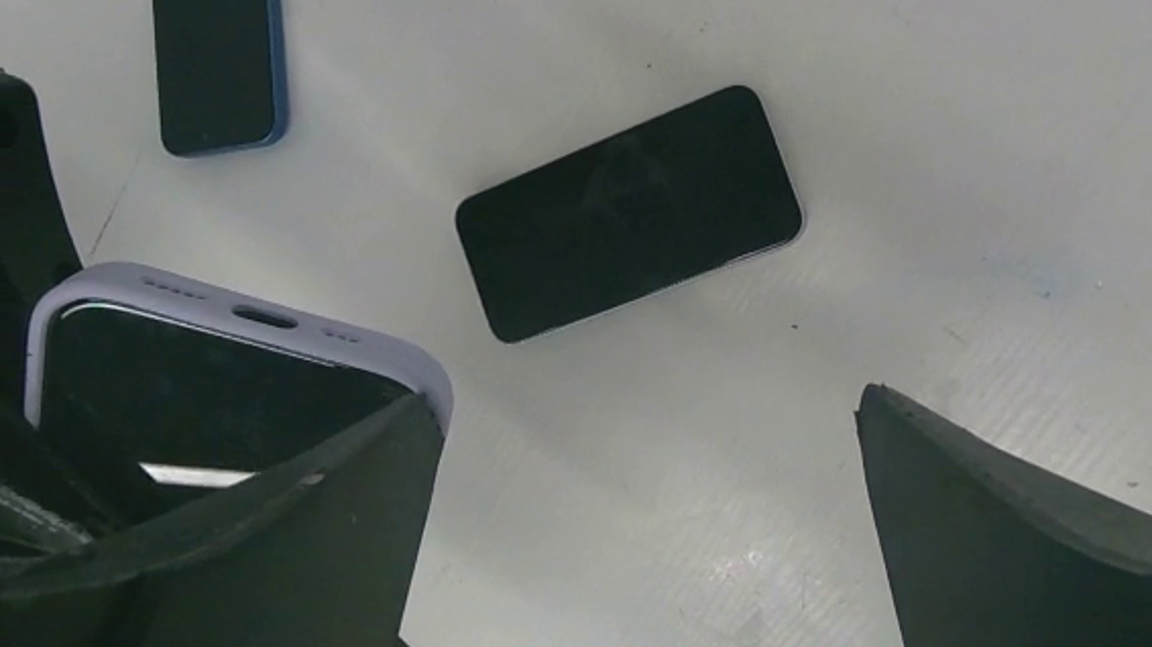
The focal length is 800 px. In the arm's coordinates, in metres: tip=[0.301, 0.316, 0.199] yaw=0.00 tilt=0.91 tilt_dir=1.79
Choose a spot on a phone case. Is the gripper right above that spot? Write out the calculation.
Phone case: pixel (151, 291)
Spot straight below the gripper: (770, 353)
Error right in the image ≈ -0.087 m
Error up in the image ≈ 0.022 m
Image right, in the arm's axes = (cos(yaw), sin(yaw)) = (cos(0.00), sin(0.00)) = (1.000, 0.000)
Image up, in the arm's axes = (-sin(yaw), cos(yaw)) = (0.000, 1.000)
Move = error right × image right + error up × image up = -0.087 × (1.000, 0.000) + 0.022 × (0.000, 1.000) = (-0.087, 0.022) m
New position = tip + move = (0.301, 0.316) + (-0.087, 0.022) = (0.214, 0.338) m
Distance to move = √((-0.087)² + 0.022²) = 0.090 m
Lined up (within 0.02 m)? 0.090 ≥ 0.02, so no
